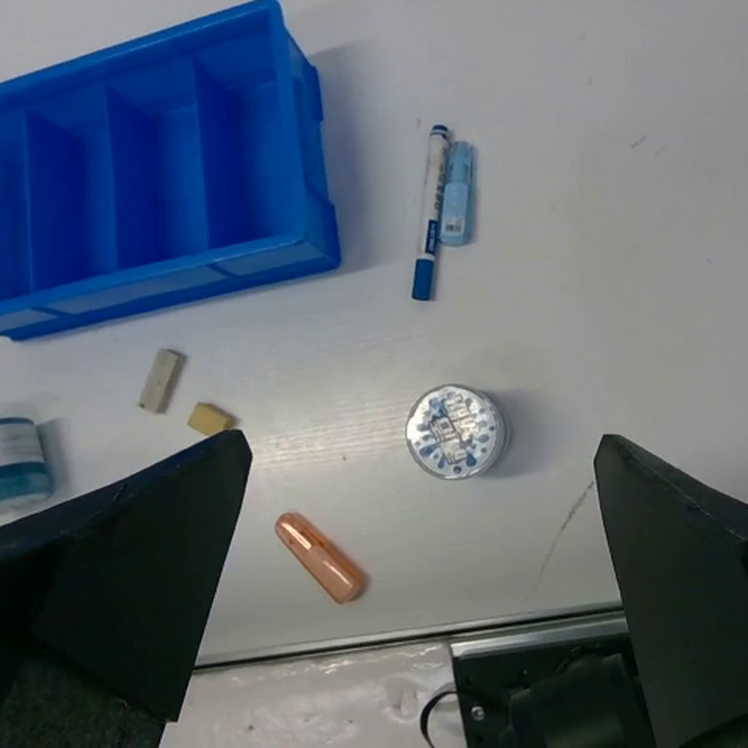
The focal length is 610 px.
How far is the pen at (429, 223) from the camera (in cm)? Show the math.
Physical size ≈ 14.3 cm
Opposite edges: (421, 300), (441, 125)
Size in the image = √((441 - 421)² + (300 - 125)²) = 176 px
Depth = focal length · physical size / size in the image = 610 · 14.3 / 176 = 49.6 cm
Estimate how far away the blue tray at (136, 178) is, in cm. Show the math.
Physical size ≈ 20.8 cm
Opposite edges: (90, 54), (148, 311)
Size in the image = √((148 - 90)² + (311 - 54)²) = 263 px
Depth = focal length · physical size / size in the image = 610 · 20.8 / 263 = 48.2 cm
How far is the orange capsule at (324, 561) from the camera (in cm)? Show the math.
Physical size ≈ 8.8 cm
Opposite edges: (280, 517), (358, 595)
Size in the image = √((358 - 280)² + (595 - 517)²) = 110 px
Depth = focal length · physical size / size in the image = 610 · 8.8 / 110 = 48.8 cm
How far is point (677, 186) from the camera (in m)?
0.458
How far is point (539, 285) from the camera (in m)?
0.472
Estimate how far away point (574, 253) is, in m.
0.469
